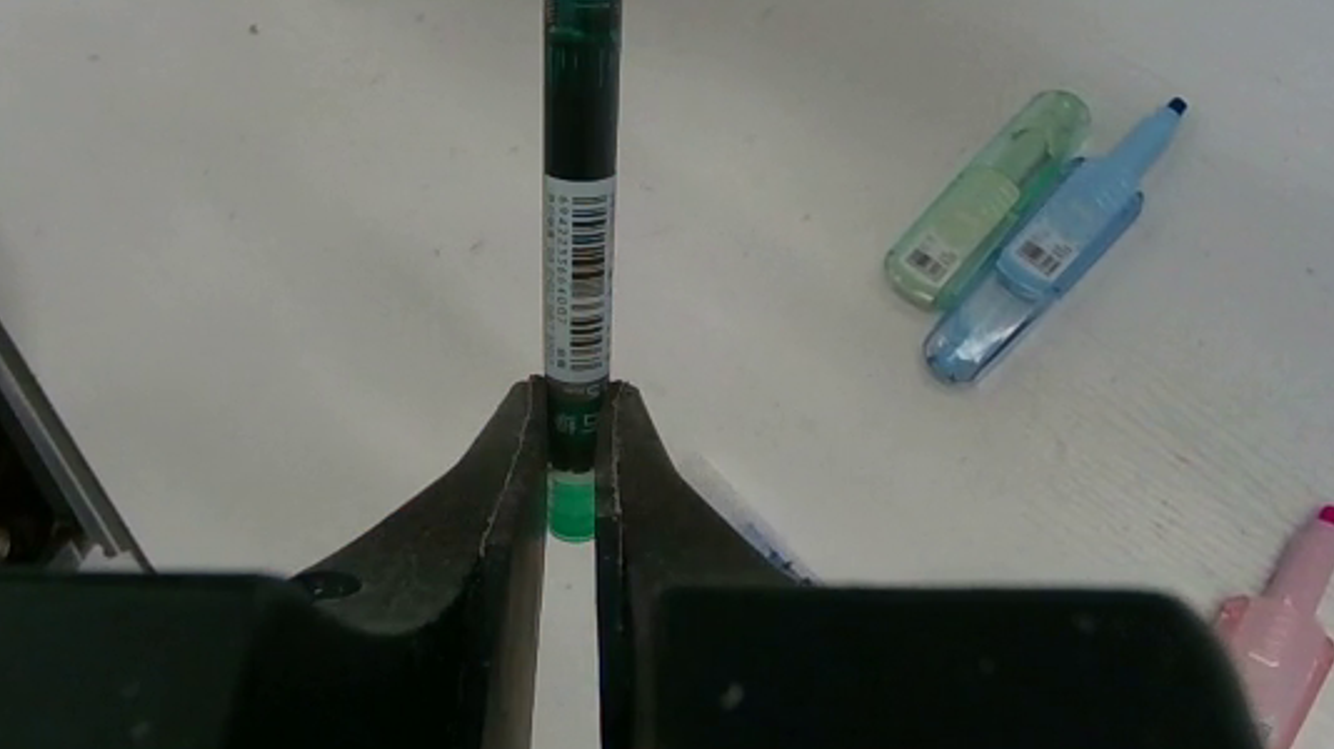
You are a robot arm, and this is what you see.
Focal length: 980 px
### Is it the blue pen at <1095, 205> or the green marker at <955, 235> that's larger?
The blue pen is bigger in reality.

### is the green marker at <955, 235> thinner than 0.04 meters across
True or false?
true

### Give me the width of the blue pen at <1095, 205>, please.
0.023 meters wide.

